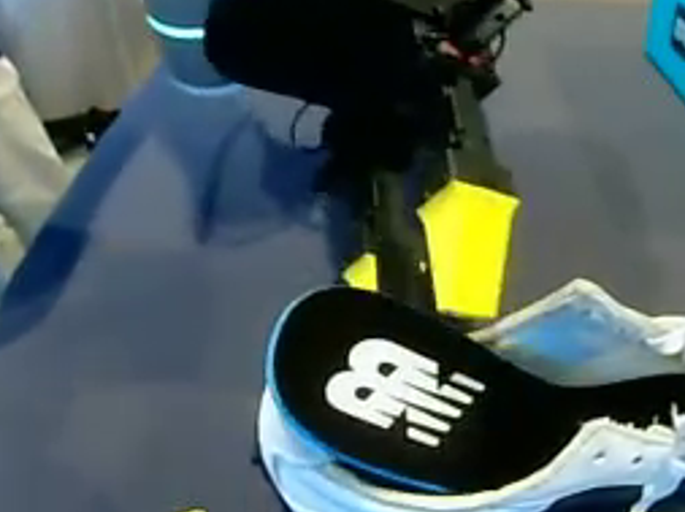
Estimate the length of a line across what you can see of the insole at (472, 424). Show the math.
True size ≈ 4.8 cm
Endpoints: (455, 491), (492, 352)
Size in pixels = √((492 - 455)² + (491 - 352)²) = 144 px
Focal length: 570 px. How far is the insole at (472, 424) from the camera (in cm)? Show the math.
Depth = focal length × true size / size in pixels = 570 × 4.8 / 144 = 19.0 cm
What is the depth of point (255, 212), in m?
0.430
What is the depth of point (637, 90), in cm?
55.8
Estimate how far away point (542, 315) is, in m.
0.211
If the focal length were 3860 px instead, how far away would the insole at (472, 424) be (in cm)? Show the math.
Depth = focal length × true size / size in pixels = 3860 × 4.8 / 144 = 128.7 cm
